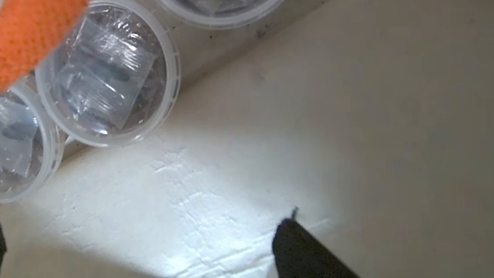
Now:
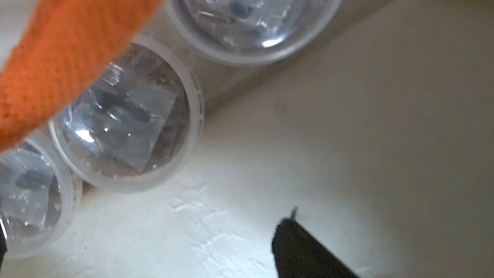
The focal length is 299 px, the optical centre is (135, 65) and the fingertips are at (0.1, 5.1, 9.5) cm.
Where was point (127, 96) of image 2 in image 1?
[110, 57]
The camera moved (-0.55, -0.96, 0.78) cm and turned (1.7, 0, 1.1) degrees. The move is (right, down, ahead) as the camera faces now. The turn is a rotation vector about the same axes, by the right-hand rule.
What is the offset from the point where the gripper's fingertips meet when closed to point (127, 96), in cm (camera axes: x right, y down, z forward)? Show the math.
Same point in image 1: (110, 57)
Lens distortion: small, but non-square pixels can throw off triangulation
Estimated depth ≈ 14.1 cm
Right of the camera = (x − centre x) × depth / focal length = (127 − 135) × 14.1 / 299 = -0.4 cm
Down from the camera = (y − centre y) × depth / focal length = (96 − 65) × 14.1 / 299 = 1.5 cm
From the fingertips = (right, down, depth) − fingertips = (-0.4, 1.5, 14.1) − (0.1, 5.1, 9.5) = (-0.5, -3.6, 4.6) cm
Between the fingers? no
